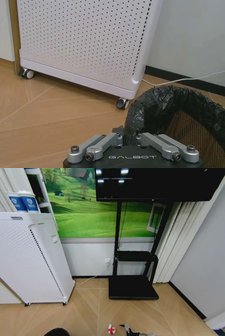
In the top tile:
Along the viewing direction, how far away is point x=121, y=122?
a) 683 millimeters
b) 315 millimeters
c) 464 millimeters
a)

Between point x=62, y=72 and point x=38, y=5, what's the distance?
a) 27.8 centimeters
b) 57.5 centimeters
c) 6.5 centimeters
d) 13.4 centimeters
a)

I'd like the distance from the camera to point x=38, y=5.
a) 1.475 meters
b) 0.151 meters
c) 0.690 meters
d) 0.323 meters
c)

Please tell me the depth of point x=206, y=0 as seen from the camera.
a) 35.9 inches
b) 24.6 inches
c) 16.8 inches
a)

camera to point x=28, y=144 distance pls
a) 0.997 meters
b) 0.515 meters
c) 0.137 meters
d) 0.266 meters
b)

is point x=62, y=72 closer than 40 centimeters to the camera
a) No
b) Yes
a)

